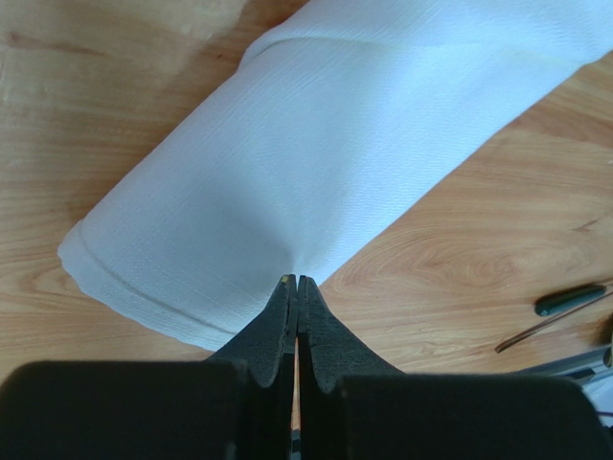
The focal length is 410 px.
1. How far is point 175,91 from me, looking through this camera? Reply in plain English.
It's 12.0 centimeters away.
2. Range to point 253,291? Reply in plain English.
The camera is 14.4 centimeters from point 253,291.
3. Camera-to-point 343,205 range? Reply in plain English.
Its depth is about 14.5 centimeters.
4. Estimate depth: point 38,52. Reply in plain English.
10.1 centimeters, roughly.
